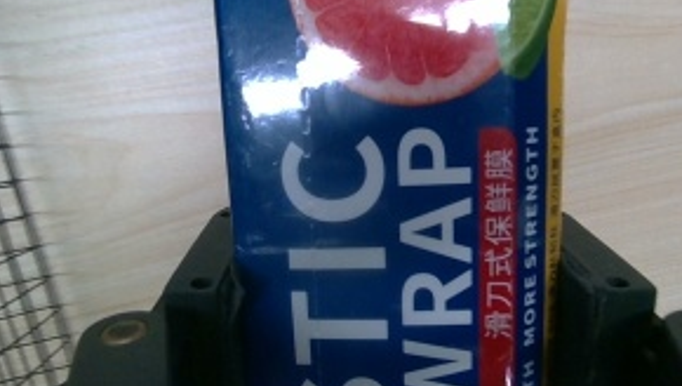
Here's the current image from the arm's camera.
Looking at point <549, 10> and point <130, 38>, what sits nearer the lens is point <549, 10>.
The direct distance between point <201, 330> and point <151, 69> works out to 148 mm.
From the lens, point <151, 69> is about 194 mm away.
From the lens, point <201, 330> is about 72 mm away.
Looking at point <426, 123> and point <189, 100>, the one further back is point <189, 100>.
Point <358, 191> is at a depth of 72 mm.
